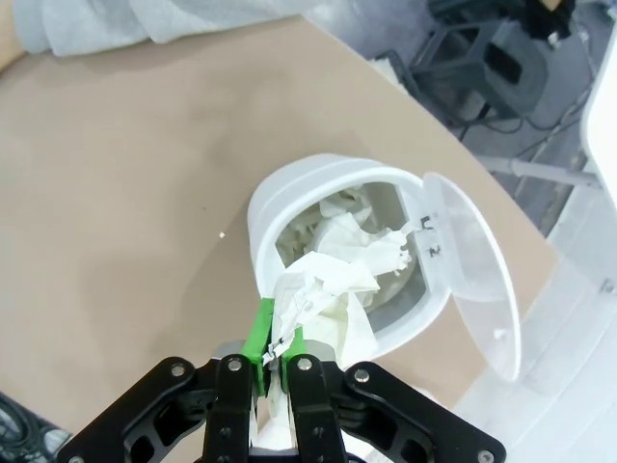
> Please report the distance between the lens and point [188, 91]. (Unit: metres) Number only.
0.284
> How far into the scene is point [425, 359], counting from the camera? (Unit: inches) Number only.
17.2
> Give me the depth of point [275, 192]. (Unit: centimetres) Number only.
25.3
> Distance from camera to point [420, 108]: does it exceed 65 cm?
no
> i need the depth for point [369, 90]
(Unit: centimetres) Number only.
31.9
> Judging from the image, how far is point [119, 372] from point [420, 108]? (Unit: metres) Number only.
0.451
